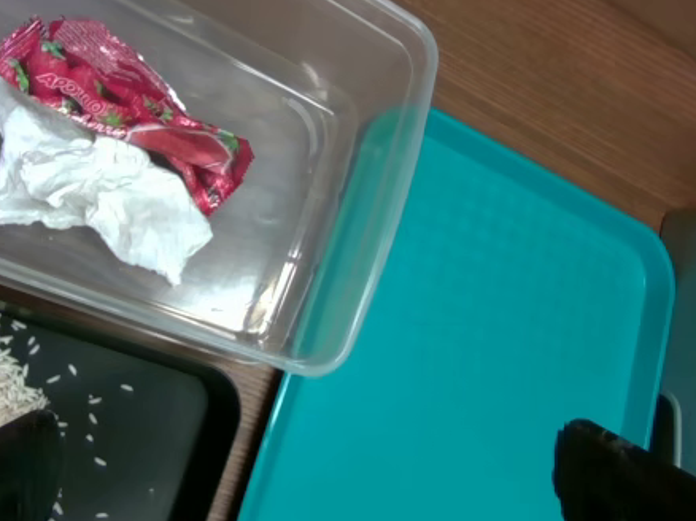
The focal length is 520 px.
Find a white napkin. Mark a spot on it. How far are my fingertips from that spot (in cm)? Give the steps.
Where the fingertips would meet: pixel (305, 440), depth ≈ 9.5 cm
White napkin: pixel (78, 178), depth ≈ 25.7 cm
Forward = object depth − fingertip depth = 25.7 − 9.5 = 16.2 cm
Right of the fingertips ≈ -11.5 cm
Down from the fingertips ≈ -7.3 cm
Distance = √(forward² + right² + down²) = √(16.2² + (-11.5)² + (-7.3)²) = 21.2 cm
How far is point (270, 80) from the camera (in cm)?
33.5
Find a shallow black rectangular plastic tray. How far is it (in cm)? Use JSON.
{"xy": [162, 432], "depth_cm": 29.1}
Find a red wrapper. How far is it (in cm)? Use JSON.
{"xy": [64, 62], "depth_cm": 25.2}
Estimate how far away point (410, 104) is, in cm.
25.8
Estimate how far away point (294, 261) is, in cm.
33.0
